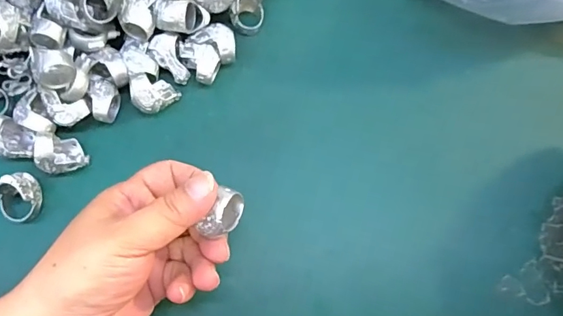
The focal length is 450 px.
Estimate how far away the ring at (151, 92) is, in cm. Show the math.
Edges: (130, 94), (181, 94)
Actual size ≈ 3.7 cm
Apparent size = 181 - 130 = 51 px
Distance = focal length * actual size / apparent size = 450 * 3.7 / 51 = 32.6 cm
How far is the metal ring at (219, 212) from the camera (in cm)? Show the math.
Edges: (236, 190), (207, 238)
Actual size ≈ 3.0 cm
Apparent size = sqrt((236 - 207)^2 + (238 - 190)^2) = 56 px
Distance = focal length * actual size / apparent size = 450 * 3.0 / 56 = 24.1 cm
